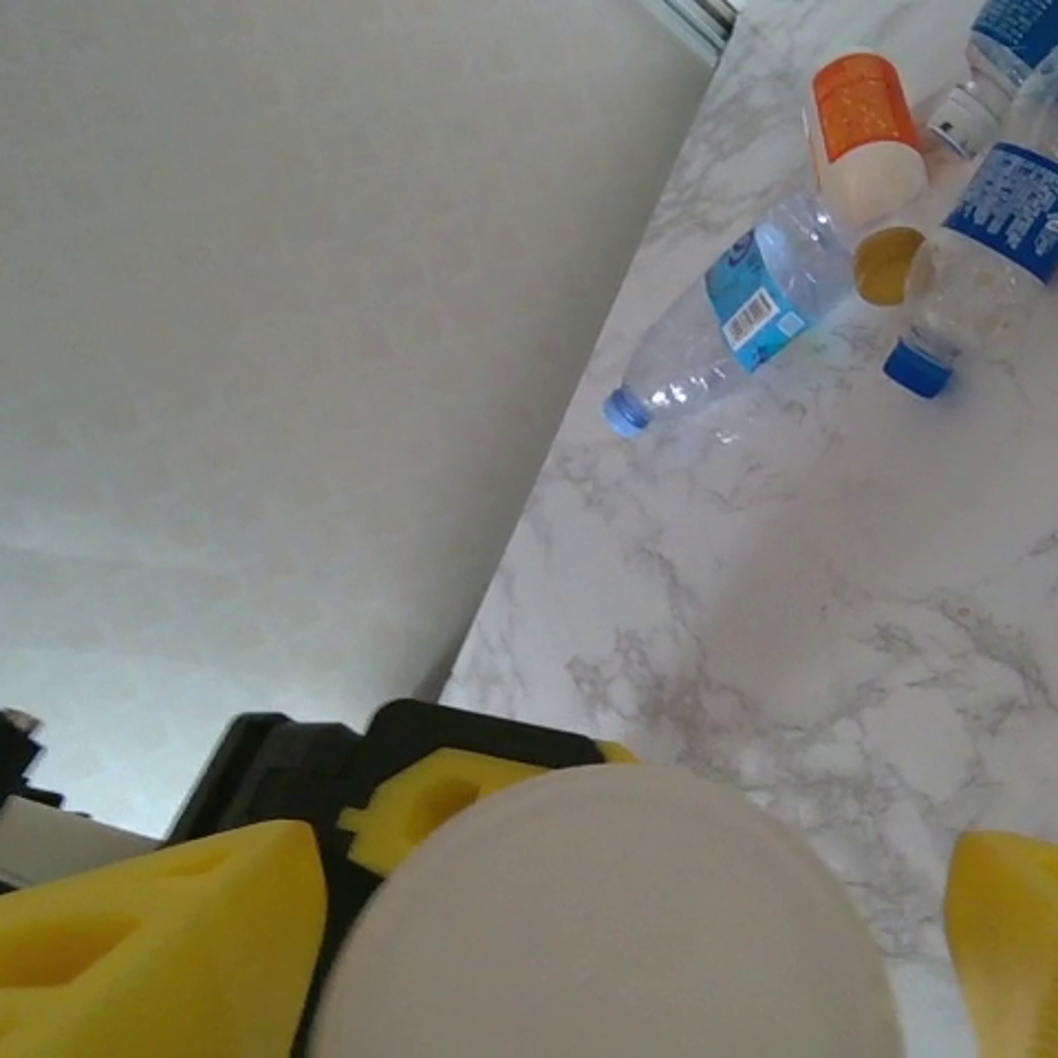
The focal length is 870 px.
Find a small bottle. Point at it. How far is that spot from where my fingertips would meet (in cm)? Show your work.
Where the fingertips would meet: pixel (635, 871), depth ≈ 9.3 cm
Small bottle: pixel (785, 276), depth ≈ 49.7 cm
Forward = object depth − fingertip depth = 49.7 − 9.3 = 40.4 cm
Right of the fingertips ≈ 8.9 cm
Down from the fingertips ≈ -18.5 cm
Distance = √(forward² + right² + down²) = √(40.4² + 8.9² + (-18.5)²) = 45.3 cm
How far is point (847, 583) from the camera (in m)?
0.437
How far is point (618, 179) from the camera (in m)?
0.810
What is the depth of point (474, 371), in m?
0.773
